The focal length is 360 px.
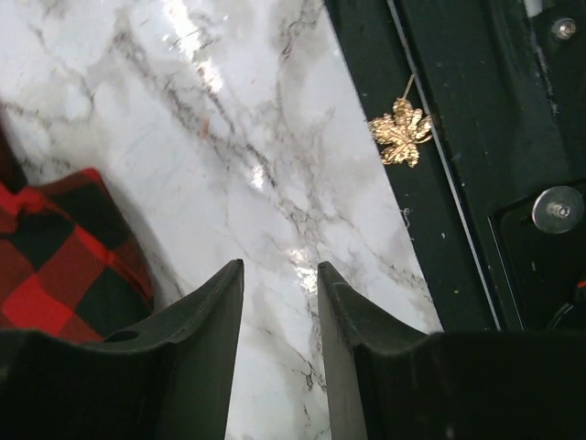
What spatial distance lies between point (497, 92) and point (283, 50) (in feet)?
0.41

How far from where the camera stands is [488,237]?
0.23m

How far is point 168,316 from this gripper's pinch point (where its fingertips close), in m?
0.07

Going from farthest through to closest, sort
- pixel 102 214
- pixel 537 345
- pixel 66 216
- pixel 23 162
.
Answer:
pixel 23 162, pixel 102 214, pixel 66 216, pixel 537 345

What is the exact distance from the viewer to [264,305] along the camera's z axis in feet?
0.80

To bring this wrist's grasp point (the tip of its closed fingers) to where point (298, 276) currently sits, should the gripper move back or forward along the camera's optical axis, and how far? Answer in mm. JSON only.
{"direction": "forward", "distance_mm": 89}

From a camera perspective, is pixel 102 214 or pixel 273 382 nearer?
pixel 102 214

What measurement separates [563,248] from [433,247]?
0.261ft

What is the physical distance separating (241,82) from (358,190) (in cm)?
9.5

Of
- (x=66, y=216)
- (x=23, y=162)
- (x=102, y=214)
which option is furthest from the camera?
(x=23, y=162)

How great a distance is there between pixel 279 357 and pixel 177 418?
195 millimetres

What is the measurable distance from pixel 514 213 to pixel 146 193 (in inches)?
9.15

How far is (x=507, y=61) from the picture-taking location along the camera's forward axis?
0.659 feet

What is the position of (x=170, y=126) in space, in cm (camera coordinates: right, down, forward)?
(-7.6, -5.9, 21.6)

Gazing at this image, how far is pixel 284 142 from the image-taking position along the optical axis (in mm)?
217

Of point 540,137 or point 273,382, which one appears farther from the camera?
point 273,382

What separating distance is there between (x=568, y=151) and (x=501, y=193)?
0.141 ft

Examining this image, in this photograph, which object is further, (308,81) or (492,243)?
(492,243)

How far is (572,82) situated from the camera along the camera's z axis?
7.87 inches

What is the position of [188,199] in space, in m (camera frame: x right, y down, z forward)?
(-0.068, -0.016, 0.227)

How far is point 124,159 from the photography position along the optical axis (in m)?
0.22

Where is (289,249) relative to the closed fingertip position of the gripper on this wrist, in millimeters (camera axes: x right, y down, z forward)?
(3, -2, 85)

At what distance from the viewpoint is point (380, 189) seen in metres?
0.22

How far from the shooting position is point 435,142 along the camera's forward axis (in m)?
0.22

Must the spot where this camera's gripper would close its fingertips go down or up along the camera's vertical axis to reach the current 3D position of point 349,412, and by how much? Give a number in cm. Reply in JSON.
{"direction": "down", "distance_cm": 1.7}

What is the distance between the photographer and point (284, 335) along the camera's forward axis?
9.83 inches

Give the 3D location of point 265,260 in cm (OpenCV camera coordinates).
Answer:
(-2.0, 2.4, 23.6)
